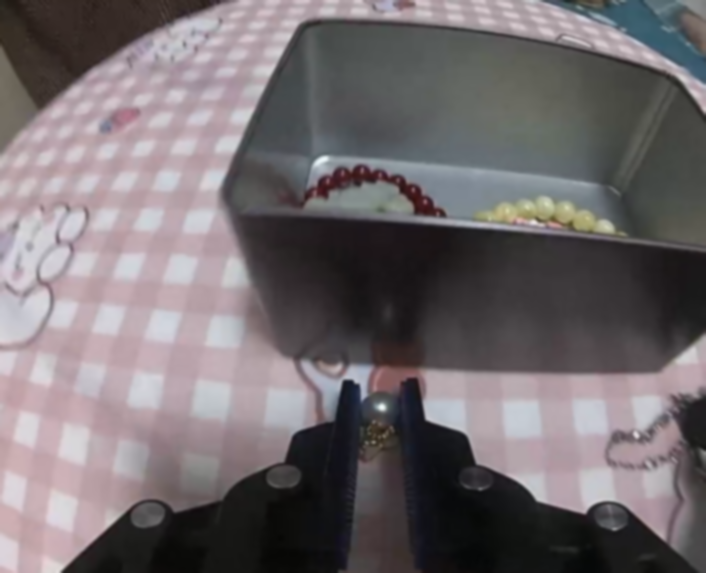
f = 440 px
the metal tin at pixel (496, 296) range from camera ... 100 millimeters.
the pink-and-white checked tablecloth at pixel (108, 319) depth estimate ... 150 millimeters.
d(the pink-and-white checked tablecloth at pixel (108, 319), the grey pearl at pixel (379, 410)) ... 106 millimeters.
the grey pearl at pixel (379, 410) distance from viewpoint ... 125 millimeters.
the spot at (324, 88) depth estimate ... 156 millimeters.
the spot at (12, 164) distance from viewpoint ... 209 millimeters.
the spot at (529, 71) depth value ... 139 millimeters.
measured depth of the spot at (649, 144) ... 148 millimeters.
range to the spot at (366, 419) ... 125 millimeters.
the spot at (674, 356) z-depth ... 120 millimeters.
